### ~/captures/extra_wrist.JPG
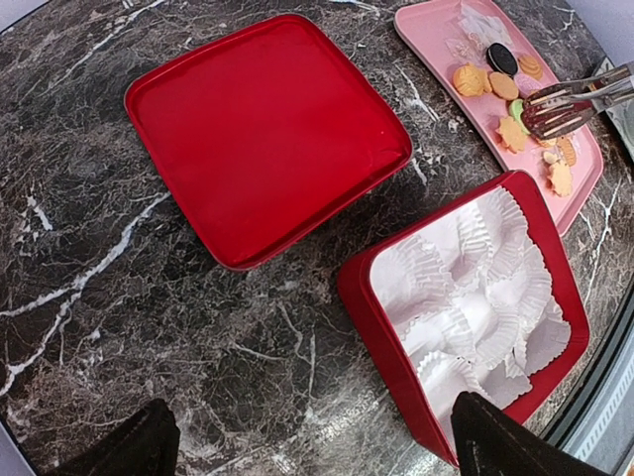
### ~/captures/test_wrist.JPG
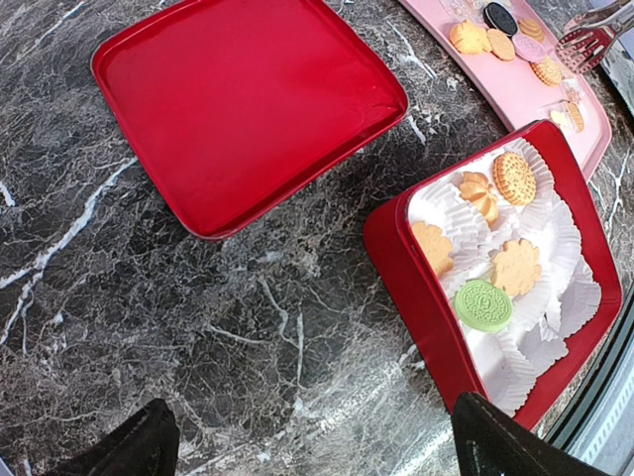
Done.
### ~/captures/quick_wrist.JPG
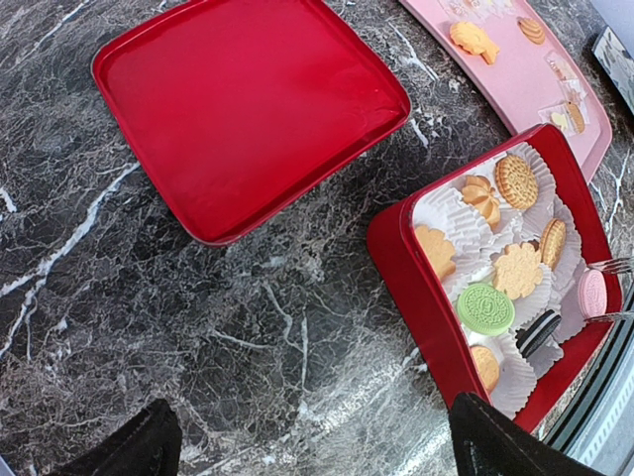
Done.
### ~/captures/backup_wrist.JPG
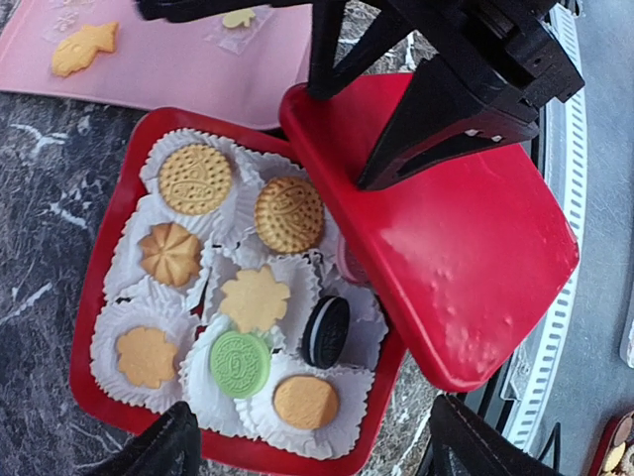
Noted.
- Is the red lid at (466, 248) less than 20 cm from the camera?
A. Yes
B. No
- A
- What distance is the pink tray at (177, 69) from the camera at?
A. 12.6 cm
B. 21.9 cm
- B
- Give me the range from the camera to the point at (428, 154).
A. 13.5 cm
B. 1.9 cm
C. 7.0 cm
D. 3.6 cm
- A
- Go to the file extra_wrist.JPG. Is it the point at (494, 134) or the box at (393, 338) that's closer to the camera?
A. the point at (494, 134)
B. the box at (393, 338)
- B
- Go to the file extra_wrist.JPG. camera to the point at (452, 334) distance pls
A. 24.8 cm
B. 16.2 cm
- A
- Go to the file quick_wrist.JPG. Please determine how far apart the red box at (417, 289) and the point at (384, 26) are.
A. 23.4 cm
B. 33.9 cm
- A
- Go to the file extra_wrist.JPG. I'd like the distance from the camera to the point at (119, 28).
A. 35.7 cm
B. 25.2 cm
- B
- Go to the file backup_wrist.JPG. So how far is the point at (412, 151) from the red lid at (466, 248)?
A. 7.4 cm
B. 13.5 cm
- A
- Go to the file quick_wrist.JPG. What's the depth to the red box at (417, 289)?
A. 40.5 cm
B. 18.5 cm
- B
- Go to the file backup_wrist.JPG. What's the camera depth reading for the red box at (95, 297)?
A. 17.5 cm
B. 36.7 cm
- A
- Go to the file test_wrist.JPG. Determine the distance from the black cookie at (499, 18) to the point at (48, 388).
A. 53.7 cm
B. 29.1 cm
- A
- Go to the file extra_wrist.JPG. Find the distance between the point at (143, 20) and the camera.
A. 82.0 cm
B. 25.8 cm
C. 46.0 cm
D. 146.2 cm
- B
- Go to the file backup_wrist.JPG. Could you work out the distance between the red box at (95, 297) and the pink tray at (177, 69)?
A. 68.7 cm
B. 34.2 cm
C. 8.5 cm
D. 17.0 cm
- D
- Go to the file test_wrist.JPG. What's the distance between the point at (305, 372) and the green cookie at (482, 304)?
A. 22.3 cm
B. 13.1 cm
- B
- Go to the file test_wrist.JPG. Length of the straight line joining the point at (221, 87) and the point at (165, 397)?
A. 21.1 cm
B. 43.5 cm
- A
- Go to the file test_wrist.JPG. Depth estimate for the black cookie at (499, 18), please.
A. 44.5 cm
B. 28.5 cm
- B
